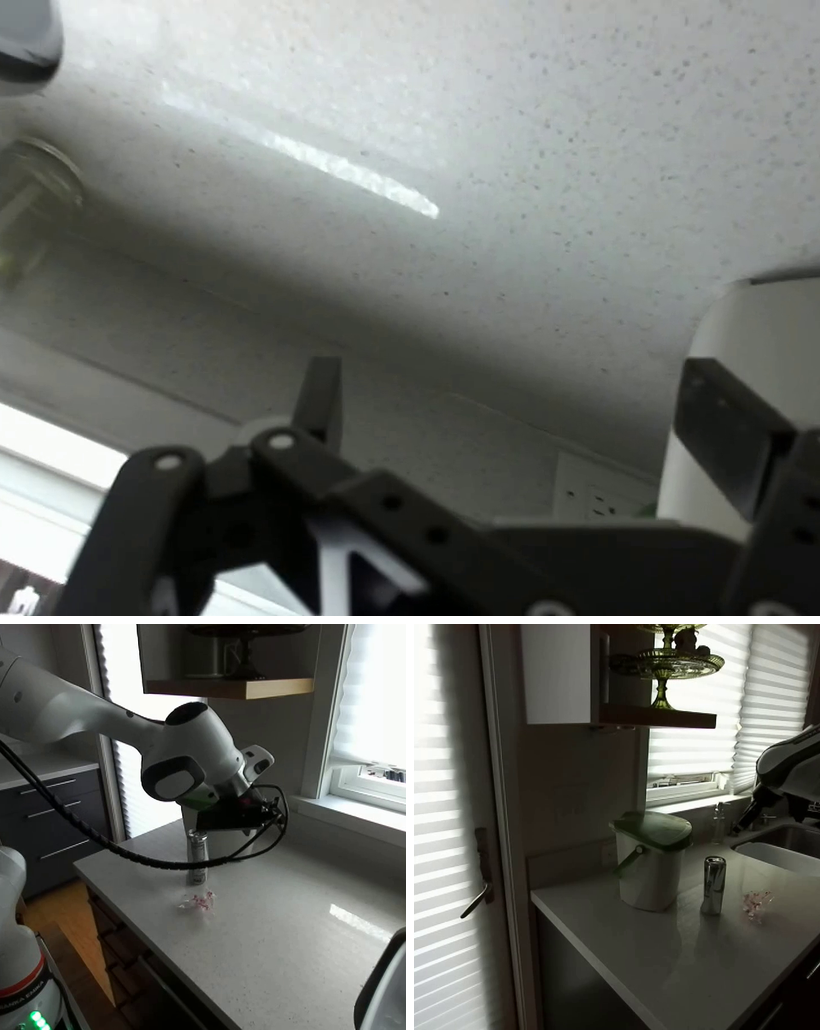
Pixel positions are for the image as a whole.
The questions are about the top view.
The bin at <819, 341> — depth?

32.3 cm

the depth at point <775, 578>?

7.5 cm

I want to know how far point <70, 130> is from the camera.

45.2 cm

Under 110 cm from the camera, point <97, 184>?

yes

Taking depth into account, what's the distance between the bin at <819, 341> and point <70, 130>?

49.5 cm

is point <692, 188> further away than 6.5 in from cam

yes

